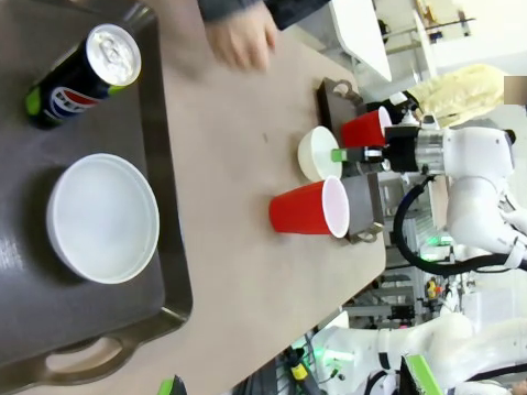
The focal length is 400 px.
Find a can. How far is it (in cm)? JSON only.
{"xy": [102, 65], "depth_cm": 26.8}
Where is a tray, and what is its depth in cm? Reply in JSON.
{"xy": [7, 307], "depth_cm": 29.2}
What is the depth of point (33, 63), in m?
0.326
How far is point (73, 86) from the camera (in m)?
0.281
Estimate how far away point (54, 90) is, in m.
0.291
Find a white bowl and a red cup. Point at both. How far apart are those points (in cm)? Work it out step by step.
White bowl: pixel (102, 221), depth ≈ 37.2 cm
Red cup: pixel (315, 208), depth ≈ 62.0 cm
Offset across the image ≈ 23.9 cm
Depth offset = 62.0 - 37.2 = 24.8 cm
Straight-line distance = √(offset across the image² + depth offset²) = √(23.9² + 24.8²) = 34.4 cm
